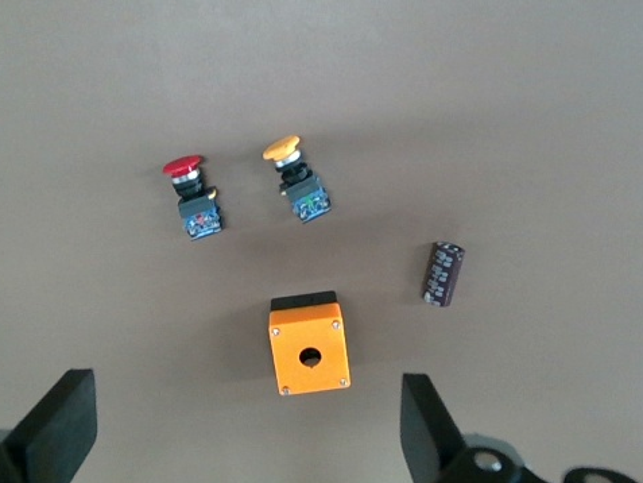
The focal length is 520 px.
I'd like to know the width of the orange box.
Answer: around 73 mm
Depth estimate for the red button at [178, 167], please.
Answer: around 502 mm
